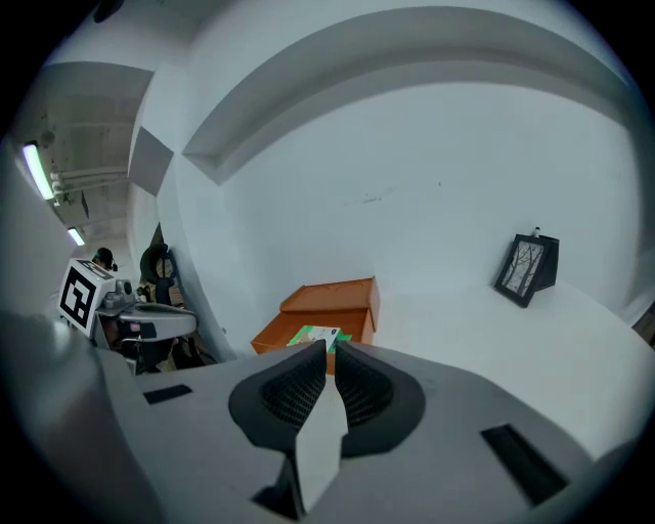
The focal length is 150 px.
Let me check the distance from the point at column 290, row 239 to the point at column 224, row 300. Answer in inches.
Around 15.5 inches
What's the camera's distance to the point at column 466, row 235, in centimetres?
Around 33.8 centimetres
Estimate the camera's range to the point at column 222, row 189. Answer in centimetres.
Around 60.9 centimetres
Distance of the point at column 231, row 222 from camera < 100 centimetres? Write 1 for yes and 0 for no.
1
